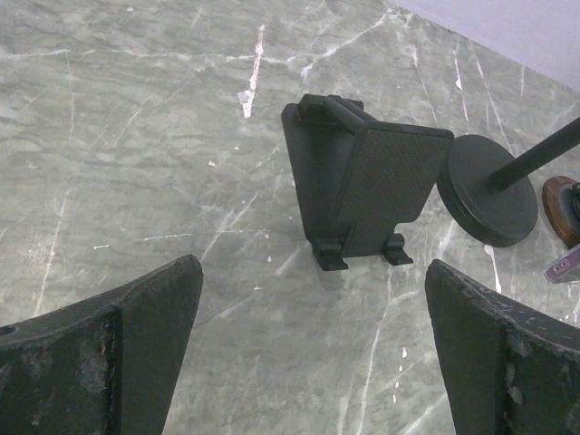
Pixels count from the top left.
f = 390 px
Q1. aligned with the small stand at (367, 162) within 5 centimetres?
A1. yes

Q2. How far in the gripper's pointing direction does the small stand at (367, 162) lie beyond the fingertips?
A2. ~8 centimetres

